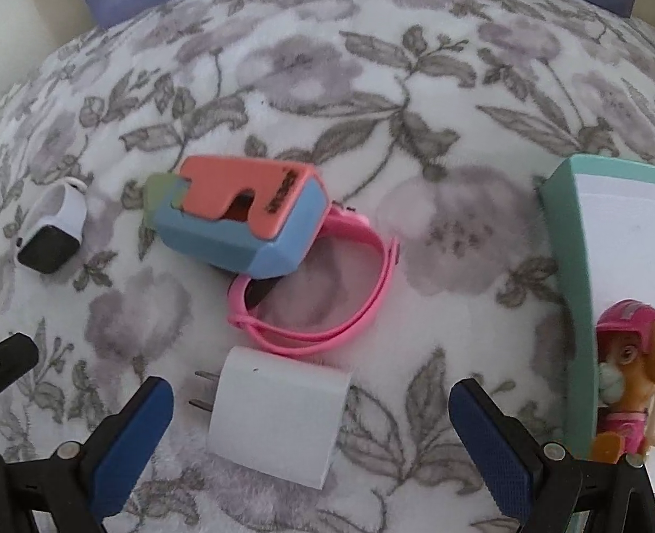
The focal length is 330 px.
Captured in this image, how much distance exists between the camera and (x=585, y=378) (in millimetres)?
90

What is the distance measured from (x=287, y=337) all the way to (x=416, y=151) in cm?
10.0

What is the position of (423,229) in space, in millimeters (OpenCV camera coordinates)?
(40, -16, 135)

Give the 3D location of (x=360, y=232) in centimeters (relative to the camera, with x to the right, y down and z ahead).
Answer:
(1.3, -1.3, 12.8)

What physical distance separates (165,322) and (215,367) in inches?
1.30

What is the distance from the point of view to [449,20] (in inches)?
6.72

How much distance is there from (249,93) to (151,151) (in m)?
0.065

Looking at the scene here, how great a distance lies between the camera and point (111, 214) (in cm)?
15.7

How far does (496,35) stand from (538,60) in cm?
3.3

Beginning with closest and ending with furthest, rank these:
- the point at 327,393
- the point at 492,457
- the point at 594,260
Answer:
the point at 492,457 < the point at 327,393 < the point at 594,260

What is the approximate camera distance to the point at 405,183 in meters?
0.141

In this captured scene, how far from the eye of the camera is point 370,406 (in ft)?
0.391

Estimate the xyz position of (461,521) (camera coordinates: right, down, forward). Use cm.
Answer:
(5.8, 10.5, 10.1)

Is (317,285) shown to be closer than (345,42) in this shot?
Yes

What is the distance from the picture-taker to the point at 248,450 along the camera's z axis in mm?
96

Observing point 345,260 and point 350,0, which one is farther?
point 350,0

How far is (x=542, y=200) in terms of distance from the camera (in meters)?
0.132

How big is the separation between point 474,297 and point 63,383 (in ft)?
0.702

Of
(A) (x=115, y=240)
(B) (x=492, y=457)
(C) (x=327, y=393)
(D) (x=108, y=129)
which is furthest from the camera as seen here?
(D) (x=108, y=129)

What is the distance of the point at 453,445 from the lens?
4.37 inches

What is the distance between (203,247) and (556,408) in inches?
6.25

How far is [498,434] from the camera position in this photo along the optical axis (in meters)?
0.072

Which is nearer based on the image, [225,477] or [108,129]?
[225,477]
